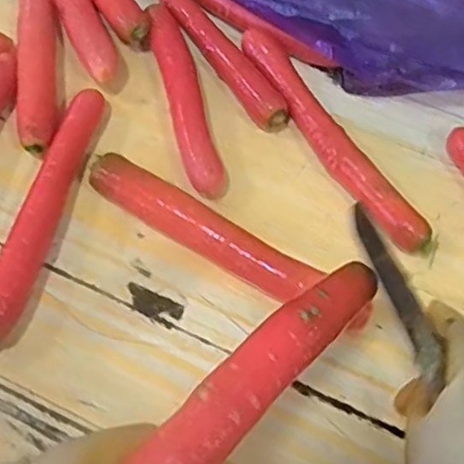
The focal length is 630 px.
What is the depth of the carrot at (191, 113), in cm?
60.2
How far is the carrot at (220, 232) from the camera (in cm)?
51.9
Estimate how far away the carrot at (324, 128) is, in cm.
58.3
